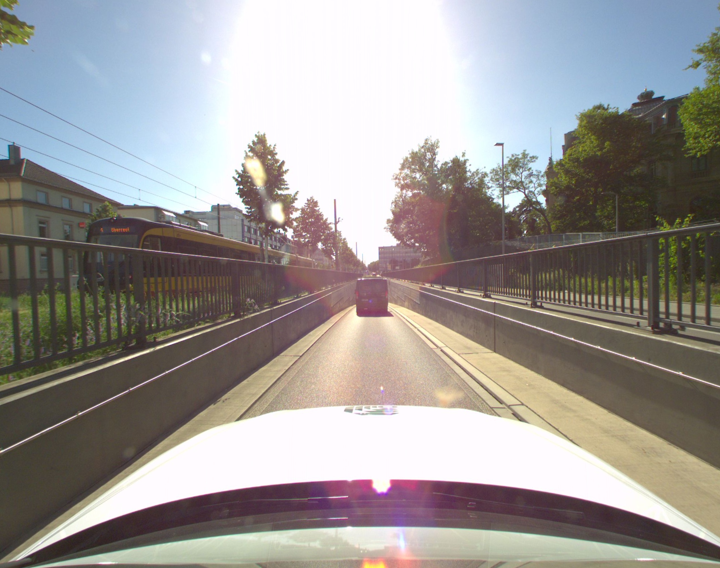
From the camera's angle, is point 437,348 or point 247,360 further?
point 437,348

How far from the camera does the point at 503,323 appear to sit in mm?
6562

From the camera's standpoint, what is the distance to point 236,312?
601cm

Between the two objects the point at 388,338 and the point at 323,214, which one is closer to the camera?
the point at 388,338

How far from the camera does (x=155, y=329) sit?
365cm

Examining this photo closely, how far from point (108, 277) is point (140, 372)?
0.92m

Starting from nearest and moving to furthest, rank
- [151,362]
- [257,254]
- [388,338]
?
[151,362] → [388,338] → [257,254]

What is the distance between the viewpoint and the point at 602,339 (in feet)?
12.3

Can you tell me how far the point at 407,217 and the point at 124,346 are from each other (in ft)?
198

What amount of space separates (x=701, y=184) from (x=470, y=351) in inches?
1900

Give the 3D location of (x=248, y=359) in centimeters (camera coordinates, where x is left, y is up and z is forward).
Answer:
(196, -130, 576)

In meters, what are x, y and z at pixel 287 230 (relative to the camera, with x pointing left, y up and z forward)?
(2.77, 2.00, 12.47)

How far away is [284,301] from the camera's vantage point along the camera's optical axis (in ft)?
29.8

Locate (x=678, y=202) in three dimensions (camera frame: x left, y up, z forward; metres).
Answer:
(-36.82, 9.33, 37.00)

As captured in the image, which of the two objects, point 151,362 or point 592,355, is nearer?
point 151,362

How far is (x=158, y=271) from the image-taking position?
149 inches

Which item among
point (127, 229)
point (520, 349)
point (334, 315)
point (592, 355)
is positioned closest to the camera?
point (592, 355)

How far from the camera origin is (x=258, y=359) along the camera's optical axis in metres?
6.17

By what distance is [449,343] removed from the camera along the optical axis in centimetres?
822

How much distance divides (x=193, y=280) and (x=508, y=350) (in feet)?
18.6

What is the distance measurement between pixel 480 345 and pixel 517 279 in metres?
2.10

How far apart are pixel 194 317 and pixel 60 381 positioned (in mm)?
2173

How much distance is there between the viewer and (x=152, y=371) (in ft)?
10.7
